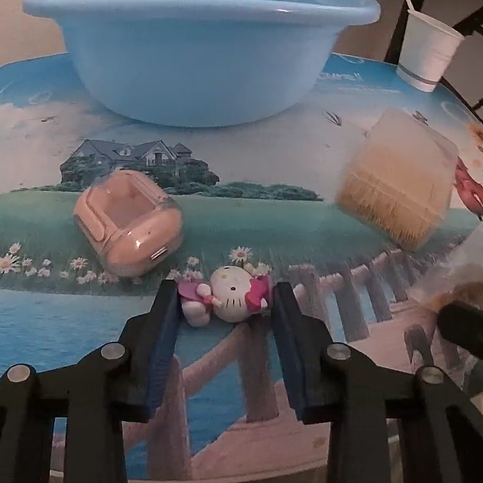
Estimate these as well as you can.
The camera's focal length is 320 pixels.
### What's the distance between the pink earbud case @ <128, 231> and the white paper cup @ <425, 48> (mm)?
352 mm

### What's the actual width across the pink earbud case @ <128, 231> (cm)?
3.9 cm

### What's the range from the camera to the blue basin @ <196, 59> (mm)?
144 mm

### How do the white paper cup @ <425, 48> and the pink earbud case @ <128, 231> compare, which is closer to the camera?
the pink earbud case

